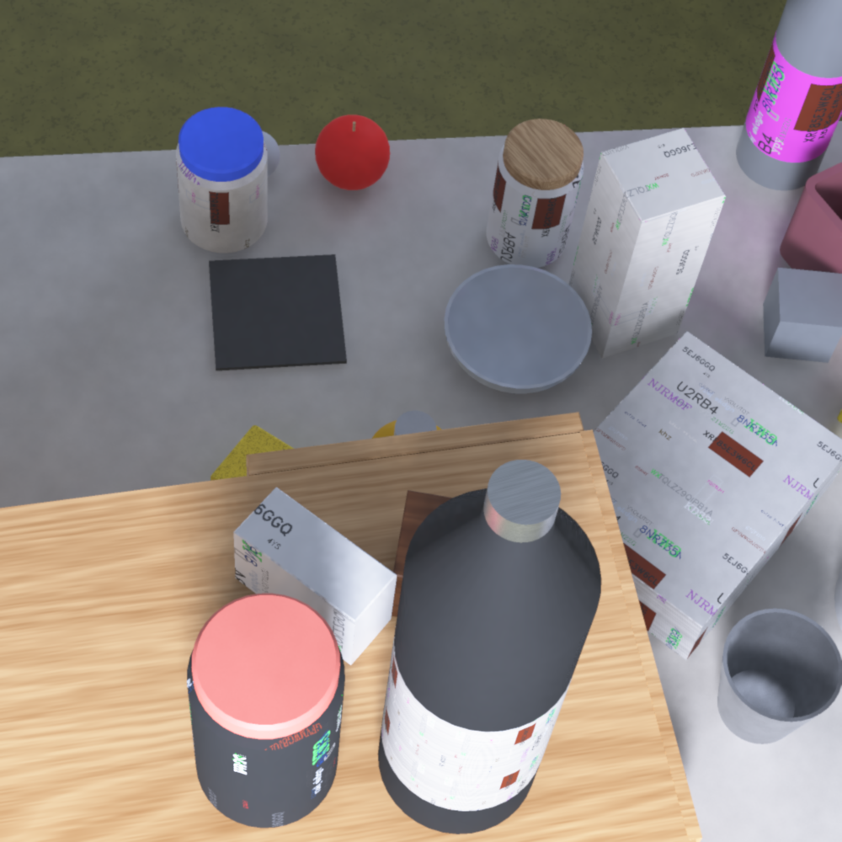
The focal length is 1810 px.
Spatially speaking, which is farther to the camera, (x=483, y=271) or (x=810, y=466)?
(x=483, y=271)

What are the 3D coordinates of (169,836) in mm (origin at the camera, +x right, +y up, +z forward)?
(-134, -222, 968)

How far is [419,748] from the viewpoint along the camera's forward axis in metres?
0.90

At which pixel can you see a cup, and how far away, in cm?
(776, 674), 136.8 cm

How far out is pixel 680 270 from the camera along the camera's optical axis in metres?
1.43

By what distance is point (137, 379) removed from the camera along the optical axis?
57.75 inches

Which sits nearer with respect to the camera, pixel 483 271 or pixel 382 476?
pixel 382 476

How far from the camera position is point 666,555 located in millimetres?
1350

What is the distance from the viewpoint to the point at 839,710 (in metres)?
1.36

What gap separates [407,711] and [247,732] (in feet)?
0.26

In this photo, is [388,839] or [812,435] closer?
[388,839]

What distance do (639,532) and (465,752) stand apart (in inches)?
20.19

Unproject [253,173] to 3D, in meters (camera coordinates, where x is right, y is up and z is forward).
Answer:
(-0.135, 0.200, 1.461)

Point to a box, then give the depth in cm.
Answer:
[315,570], 98.7 cm

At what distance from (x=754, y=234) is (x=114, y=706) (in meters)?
0.81

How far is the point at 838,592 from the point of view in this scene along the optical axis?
4.585 feet

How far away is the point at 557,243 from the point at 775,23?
114.9 centimetres

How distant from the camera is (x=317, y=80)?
7.938 ft

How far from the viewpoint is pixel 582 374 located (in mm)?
1500
